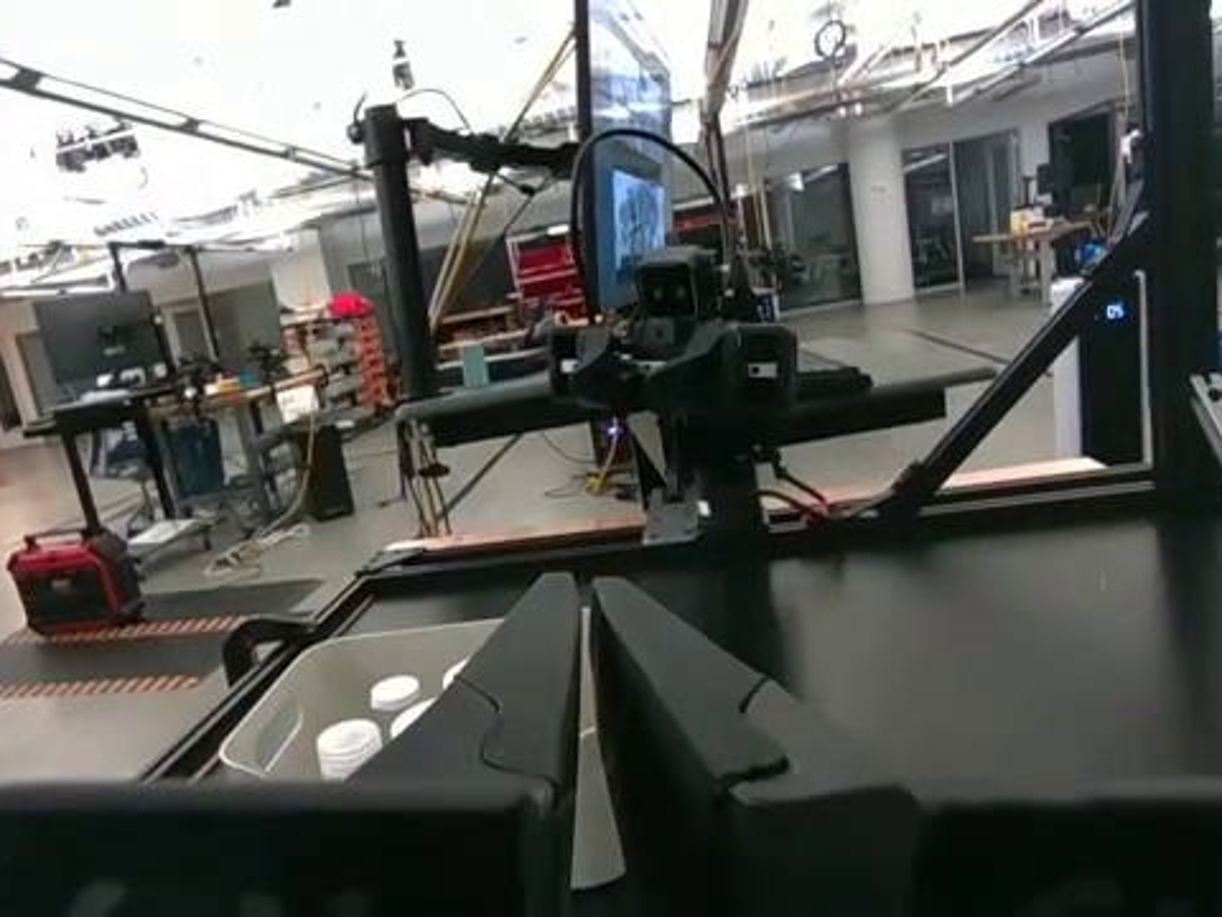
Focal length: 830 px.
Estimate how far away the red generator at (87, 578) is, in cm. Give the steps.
Real span ≈ 44.2 cm
Edge pixels: (18, 587), (137, 572)
Apparent span = sqrt((137 - 18)^2 + (587 - 572)^2) = 120 px
Depth = focal length * real span / apparent span = 830 * 44.2 / 120 = 305.7 cm
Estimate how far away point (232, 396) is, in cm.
377.3
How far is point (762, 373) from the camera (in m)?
0.54
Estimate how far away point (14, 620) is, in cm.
310.5
